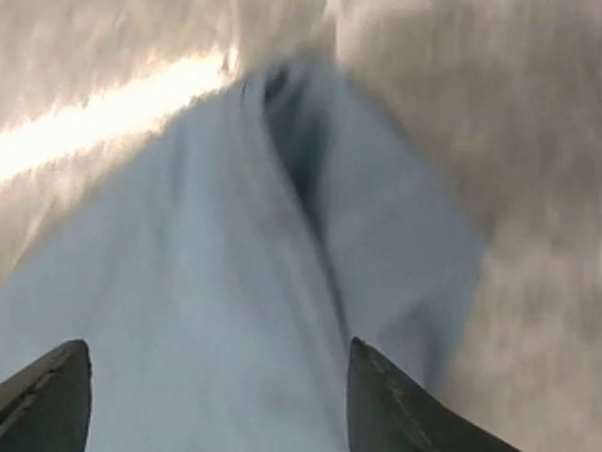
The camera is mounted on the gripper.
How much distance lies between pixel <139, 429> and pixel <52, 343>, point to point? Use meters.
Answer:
Around 0.036 meters, point to point.
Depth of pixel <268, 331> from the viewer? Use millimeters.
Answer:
Roughly 204 millimeters.
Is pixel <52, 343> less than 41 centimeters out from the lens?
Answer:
yes
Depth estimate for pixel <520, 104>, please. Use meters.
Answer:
0.178 meters or so.
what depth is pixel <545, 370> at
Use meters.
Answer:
Depth: 0.195 meters.
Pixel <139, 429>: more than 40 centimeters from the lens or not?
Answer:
no
